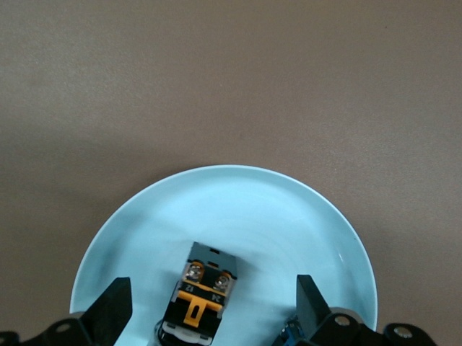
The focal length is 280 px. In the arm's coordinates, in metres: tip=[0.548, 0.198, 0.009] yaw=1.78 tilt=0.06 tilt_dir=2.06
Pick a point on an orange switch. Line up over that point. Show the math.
Orange switch: at (201, 300)
Where the gripper would land: (215, 281)
Offset right in the picture ≈ -0.008 m
Offset up in the picture ≈ -0.002 m
Picture right, in the arm's axes = (cos(yaw), sin(yaw)) = (cos(1.78), sin(1.78)) = (-0.208, 0.978)
Picture up, in the arm's axes = (-sin(yaw), cos(yaw)) = (-0.978, -0.208)
Move = offset right · picture right + offset up · picture up = -0.008 · (-0.208, 0.978) + (-0.002) · (-0.978, -0.208) = (0.004, -0.007) m
Goal = tip + move = (0.548, 0.198) + (0.004, -0.007) = (0.552, 0.191) m
Distance to move = √(0.004² + (-0.007)²) = 0.008 m
Lined up before the move (within 0.02 m)? 0.008 < 0.02, so yes
